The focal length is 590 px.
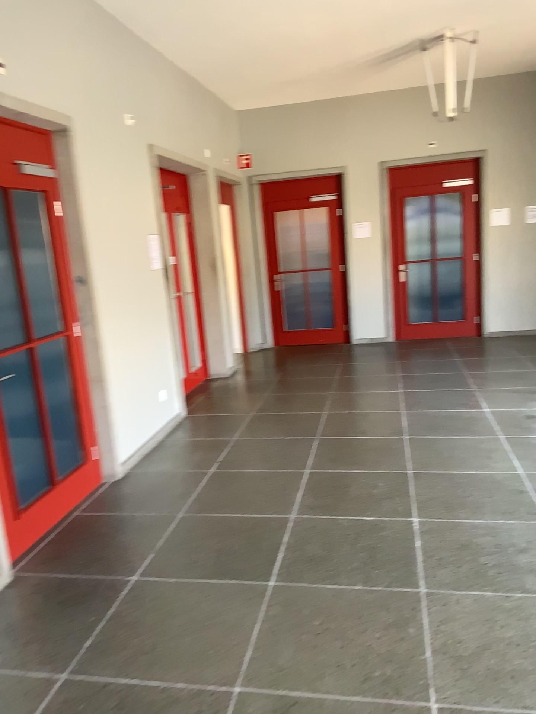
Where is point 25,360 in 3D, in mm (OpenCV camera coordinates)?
(-1402, 62, 3447)

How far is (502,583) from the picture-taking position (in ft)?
8.72

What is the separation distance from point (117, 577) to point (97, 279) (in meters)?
2.19

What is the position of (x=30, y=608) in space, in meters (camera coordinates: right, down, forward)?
(-1.08, 1.19, 2.73)

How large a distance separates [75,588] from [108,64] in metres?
3.82

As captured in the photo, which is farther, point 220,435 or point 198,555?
point 220,435

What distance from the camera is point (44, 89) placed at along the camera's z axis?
3.70 metres

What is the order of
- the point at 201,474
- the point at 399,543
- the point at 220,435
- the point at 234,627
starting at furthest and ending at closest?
1. the point at 220,435
2. the point at 201,474
3. the point at 399,543
4. the point at 234,627

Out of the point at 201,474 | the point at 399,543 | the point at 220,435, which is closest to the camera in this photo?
the point at 399,543

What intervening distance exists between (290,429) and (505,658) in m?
2.90

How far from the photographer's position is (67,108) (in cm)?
394

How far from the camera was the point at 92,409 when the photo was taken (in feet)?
13.5

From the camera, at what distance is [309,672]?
2.20 m

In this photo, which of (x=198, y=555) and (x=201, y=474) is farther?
(x=201, y=474)

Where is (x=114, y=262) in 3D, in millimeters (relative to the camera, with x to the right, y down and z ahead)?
(-1177, -673, 4590)

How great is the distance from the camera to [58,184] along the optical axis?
12.7ft

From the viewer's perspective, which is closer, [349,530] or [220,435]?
[349,530]

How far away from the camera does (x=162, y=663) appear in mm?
2303

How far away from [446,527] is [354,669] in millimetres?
1186

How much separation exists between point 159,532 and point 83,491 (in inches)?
34.3

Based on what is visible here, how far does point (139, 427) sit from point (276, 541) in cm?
210

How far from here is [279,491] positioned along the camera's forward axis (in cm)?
379

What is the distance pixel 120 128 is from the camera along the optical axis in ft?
15.6
